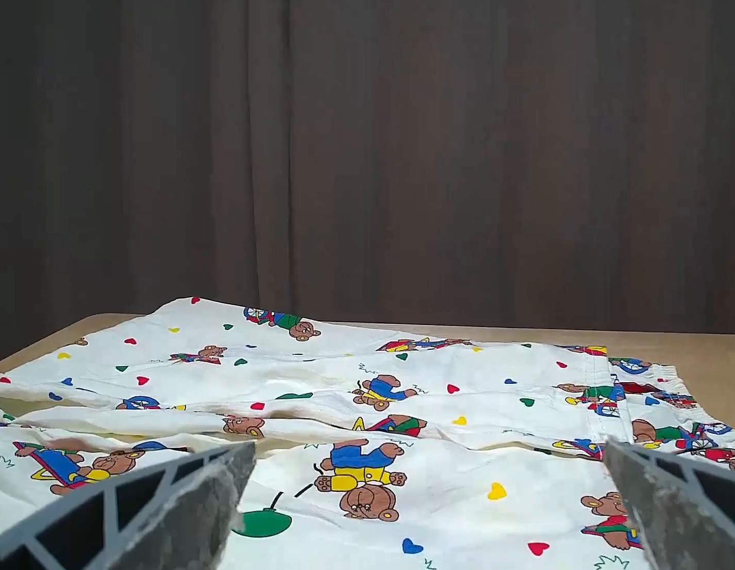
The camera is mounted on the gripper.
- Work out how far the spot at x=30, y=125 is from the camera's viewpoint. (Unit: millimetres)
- It's about 1022 mm away.
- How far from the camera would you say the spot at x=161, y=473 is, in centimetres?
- Approximately 8.8 cm.
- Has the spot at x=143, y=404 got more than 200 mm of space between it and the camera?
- yes
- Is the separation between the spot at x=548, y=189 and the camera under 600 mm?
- no
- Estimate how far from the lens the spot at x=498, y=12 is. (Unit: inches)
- I'd say 34.1 in.
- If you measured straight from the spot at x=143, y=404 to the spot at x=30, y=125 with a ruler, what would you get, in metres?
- Looks like 0.981 m.
